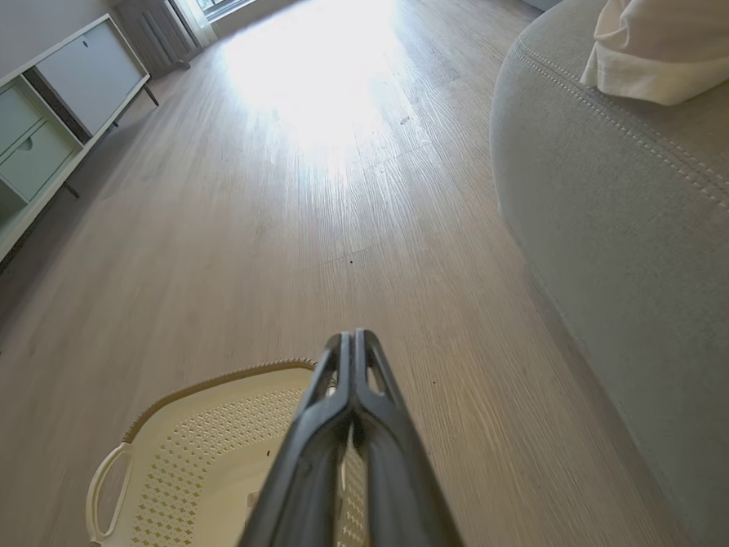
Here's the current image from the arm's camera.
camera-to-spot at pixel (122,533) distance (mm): 438
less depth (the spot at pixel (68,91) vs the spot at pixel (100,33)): spot at pixel (68,91)
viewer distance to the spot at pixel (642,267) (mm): 266
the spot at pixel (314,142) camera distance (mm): 1264
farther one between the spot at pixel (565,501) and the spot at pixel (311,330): spot at pixel (311,330)
